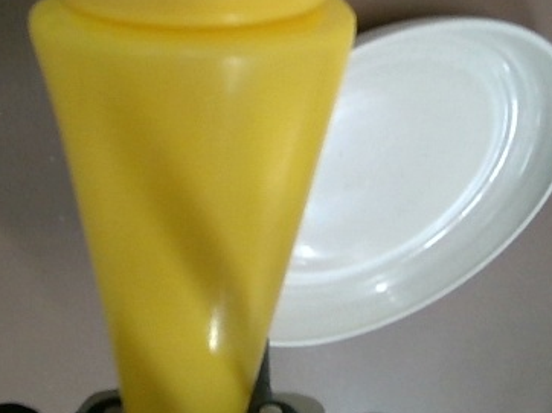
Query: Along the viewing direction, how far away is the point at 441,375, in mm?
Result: About 532 millimetres.
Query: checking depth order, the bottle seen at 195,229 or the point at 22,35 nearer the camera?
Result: I'd say the bottle seen at 195,229.
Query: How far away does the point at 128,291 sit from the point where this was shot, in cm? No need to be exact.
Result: It's 9 centimetres away.
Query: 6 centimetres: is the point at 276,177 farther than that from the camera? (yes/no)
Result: yes
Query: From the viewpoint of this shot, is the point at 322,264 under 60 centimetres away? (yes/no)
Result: yes
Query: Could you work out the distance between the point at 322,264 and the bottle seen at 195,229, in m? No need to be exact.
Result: That's roughly 0.24 metres.
